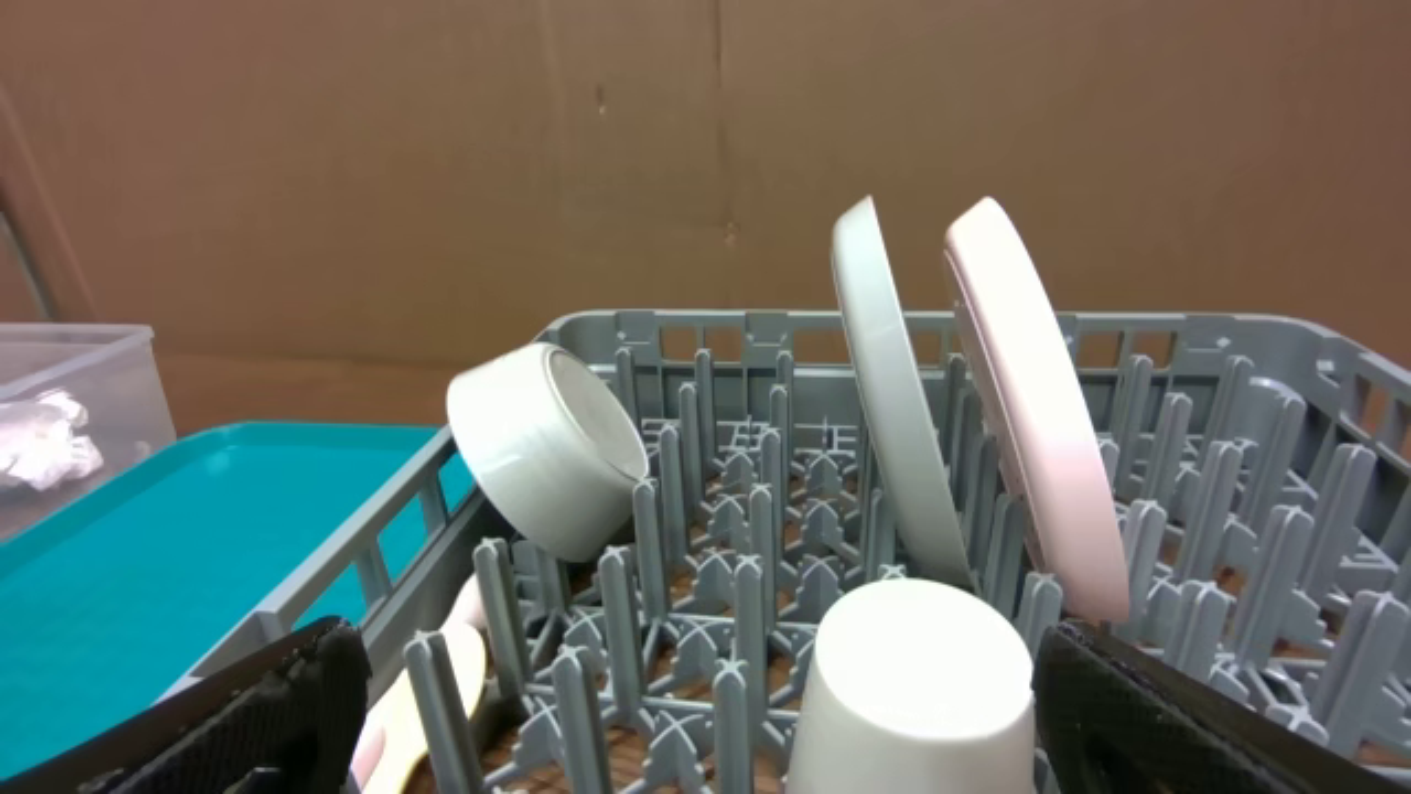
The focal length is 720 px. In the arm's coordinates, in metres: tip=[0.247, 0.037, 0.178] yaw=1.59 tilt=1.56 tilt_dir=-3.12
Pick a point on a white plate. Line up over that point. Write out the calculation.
White plate: at (878, 342)
Going straight down, the gripper lands: below the picture
Offset right in the picture ≈ 0.062 m
Offset up in the picture ≈ 0.173 m
Picture right, in the arm's axes = (cos(yaw), sin(yaw)) = (cos(1.59), sin(1.59)) = (-0.019, 1.000)
Picture up, in the arm's axes = (-sin(yaw), cos(yaw)) = (-1.000, -0.019)
Move = offset right × picture right + offset up × picture up = 0.062 × (-0.019, 1.000) + 0.173 × (-1.000, -0.019) = (-0.174, 0.059) m
Target = tip + move = (0.247, 0.037) + (-0.174, 0.059) = (0.073, 0.096) m
Length of the move = √((-0.174)² + 0.059²) = 0.184 m
Lined up already (within 0.02 m)? 0.184 ≥ 0.02, so no
